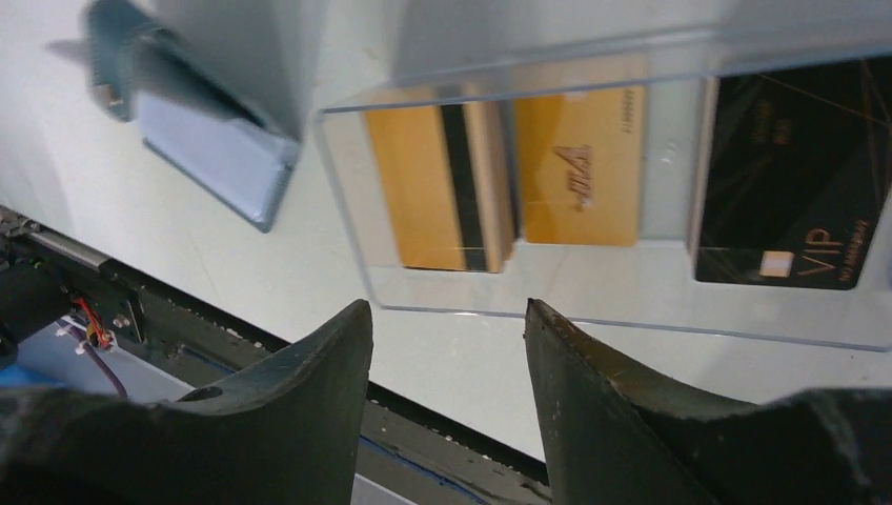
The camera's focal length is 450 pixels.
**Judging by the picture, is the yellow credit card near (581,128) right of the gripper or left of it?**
right

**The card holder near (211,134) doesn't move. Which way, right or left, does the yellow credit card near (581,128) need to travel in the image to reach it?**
left

